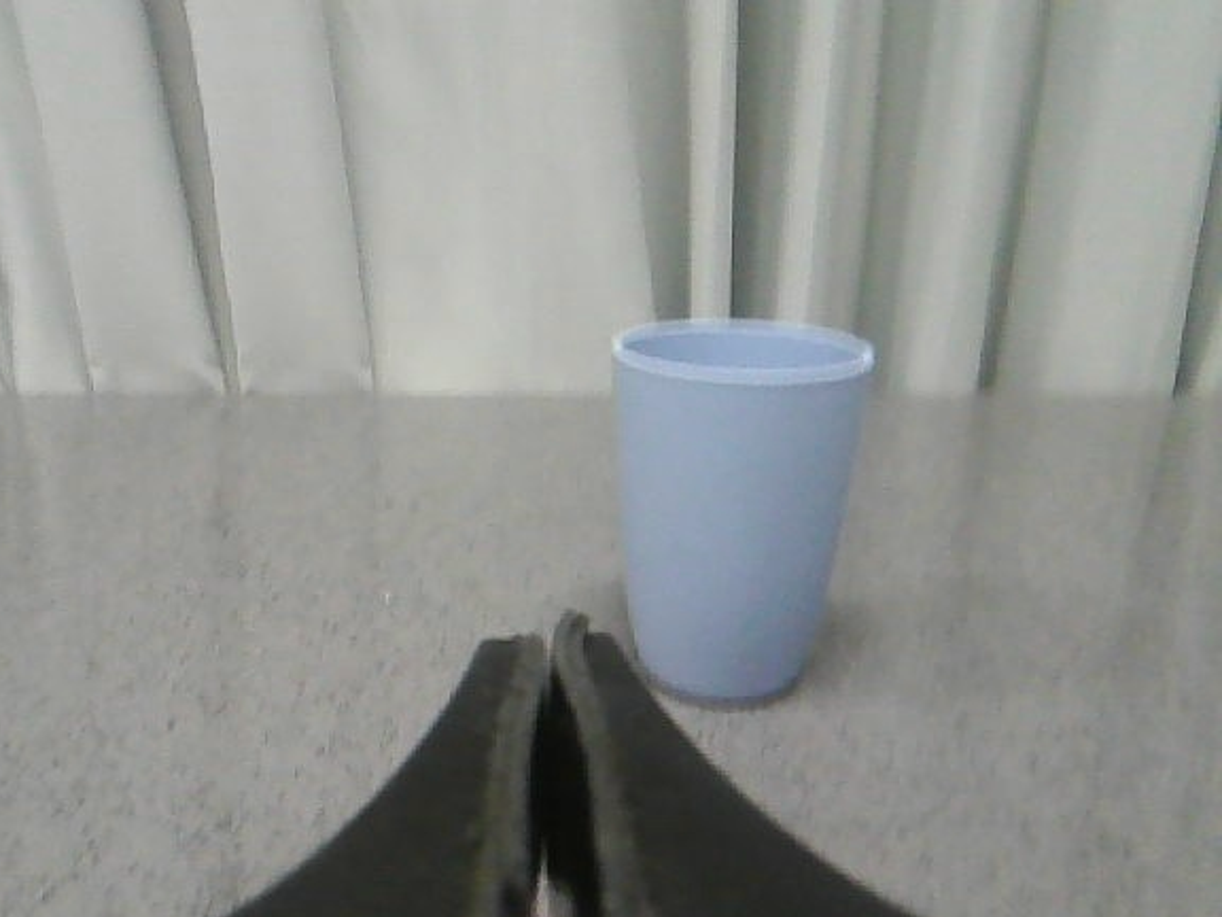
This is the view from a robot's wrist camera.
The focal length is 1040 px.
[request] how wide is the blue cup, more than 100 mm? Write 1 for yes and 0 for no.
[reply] 0
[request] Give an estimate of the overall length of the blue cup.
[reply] ~127 mm
